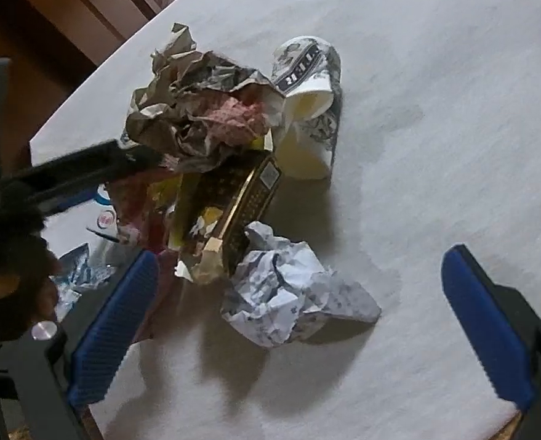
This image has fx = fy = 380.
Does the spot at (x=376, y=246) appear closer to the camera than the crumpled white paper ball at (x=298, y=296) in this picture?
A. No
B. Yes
A
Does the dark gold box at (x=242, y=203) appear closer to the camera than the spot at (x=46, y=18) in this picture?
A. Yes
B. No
A
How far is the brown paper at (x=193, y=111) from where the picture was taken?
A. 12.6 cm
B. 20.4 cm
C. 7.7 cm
B
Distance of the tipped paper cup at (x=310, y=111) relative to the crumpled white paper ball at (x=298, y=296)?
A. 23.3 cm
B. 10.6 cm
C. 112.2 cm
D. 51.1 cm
B
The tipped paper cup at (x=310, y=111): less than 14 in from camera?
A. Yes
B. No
A
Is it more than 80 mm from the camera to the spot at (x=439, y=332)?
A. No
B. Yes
B
